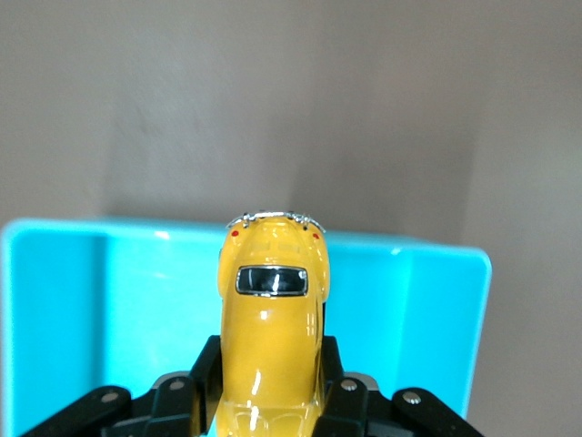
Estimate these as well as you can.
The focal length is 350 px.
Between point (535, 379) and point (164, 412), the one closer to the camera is point (164, 412).
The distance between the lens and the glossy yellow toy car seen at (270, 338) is 5 inches.
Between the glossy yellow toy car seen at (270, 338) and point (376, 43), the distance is 11 inches.
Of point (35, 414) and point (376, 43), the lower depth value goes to point (35, 414).
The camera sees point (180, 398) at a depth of 4 inches.
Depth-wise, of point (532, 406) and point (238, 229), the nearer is point (238, 229).
